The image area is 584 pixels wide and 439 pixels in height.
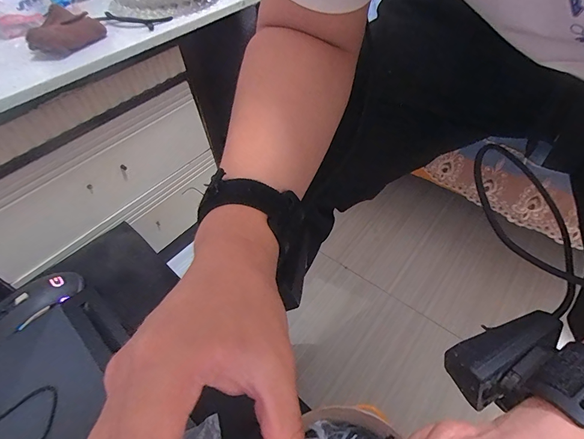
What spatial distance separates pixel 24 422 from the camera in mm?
399

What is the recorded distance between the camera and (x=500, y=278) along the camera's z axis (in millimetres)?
754

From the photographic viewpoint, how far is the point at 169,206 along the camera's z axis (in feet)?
2.489

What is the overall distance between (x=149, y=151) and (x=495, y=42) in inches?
22.63

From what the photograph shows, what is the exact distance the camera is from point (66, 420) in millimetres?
401

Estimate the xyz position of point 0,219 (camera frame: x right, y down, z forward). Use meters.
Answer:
(-0.419, -0.001, 0.527)

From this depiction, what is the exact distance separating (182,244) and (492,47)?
2.394 ft

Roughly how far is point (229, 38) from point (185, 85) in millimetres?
132

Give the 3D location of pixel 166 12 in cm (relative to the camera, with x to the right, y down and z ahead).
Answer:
(-20.1, -33.2, 55.5)

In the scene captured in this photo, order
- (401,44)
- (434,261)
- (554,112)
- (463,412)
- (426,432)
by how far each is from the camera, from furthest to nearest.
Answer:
(434,261)
(463,412)
(401,44)
(554,112)
(426,432)

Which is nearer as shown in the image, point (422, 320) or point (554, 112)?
point (554, 112)

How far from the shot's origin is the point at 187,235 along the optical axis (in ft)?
2.778

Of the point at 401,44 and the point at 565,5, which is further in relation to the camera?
the point at 401,44

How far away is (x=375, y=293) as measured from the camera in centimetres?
76.0

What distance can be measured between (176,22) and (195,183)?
0.334 m

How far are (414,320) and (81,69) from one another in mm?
720

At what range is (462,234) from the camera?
33.26 inches

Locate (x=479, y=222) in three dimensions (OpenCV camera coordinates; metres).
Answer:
(0.481, 0.008, 0.859)

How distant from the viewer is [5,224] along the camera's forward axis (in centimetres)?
53.4

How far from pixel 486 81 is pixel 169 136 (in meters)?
0.551

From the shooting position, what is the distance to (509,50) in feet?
1.124

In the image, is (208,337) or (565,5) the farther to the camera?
(565,5)

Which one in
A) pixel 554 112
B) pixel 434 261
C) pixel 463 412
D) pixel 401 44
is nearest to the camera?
pixel 554 112
